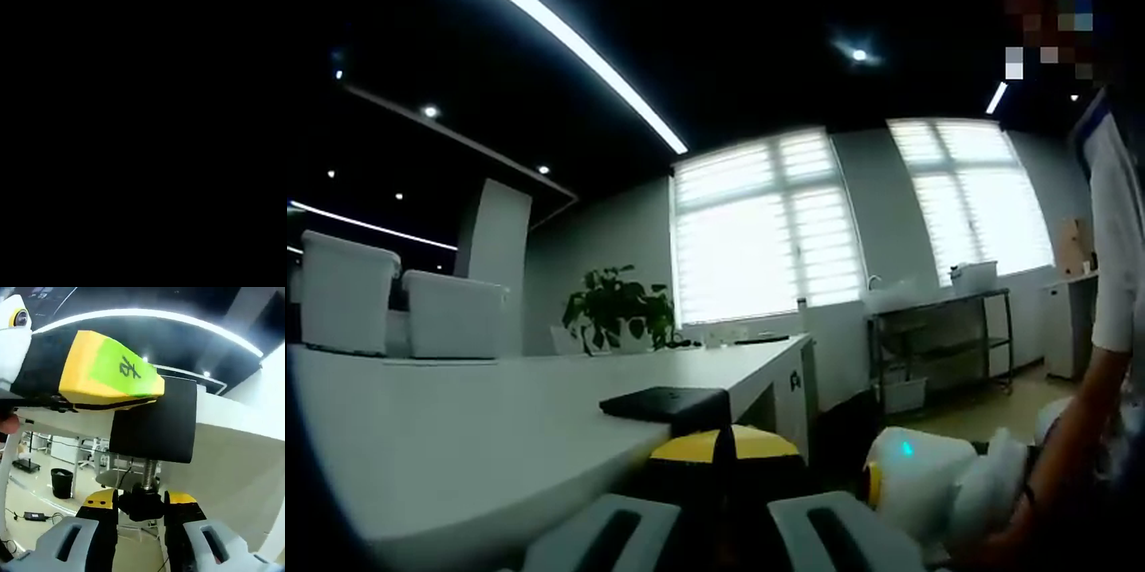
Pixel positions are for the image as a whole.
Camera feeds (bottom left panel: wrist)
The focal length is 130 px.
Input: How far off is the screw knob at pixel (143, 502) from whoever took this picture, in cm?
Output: It's roughly 8.5 centimetres from the lens.
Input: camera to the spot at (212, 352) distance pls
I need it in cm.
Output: Somewhere near 208.3 centimetres.
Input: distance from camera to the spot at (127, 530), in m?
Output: Somewhere near 0.739 metres.
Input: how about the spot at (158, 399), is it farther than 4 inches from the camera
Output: No
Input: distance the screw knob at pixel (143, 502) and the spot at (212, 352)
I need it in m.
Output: Just about 3.092 metres.
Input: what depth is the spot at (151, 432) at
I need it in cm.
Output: 7.1 centimetres from the camera.
